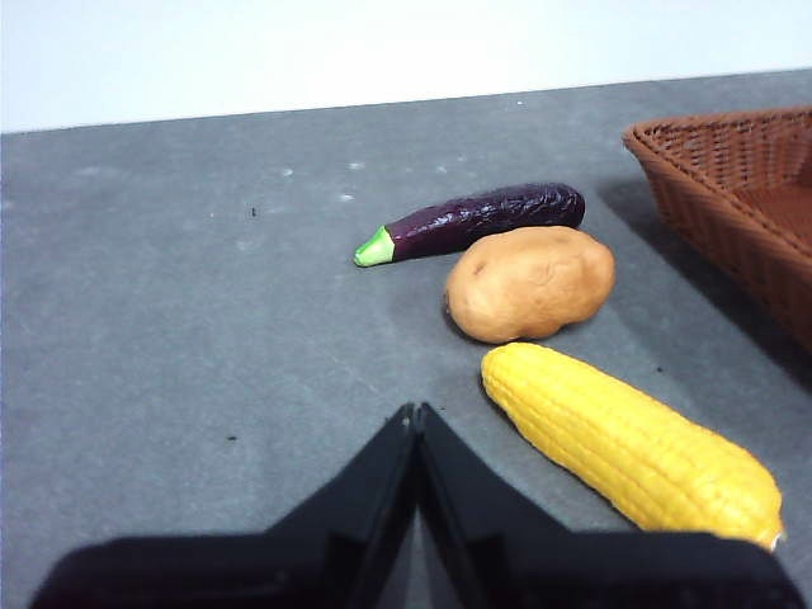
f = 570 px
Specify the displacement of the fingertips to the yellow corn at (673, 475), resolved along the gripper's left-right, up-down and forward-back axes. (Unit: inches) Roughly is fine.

4 in to the right, 2 in down, 2 in forward.

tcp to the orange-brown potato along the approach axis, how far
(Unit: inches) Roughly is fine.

Around 7 in.

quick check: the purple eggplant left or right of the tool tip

Right.

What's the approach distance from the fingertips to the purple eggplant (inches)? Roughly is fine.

Around 11 in.

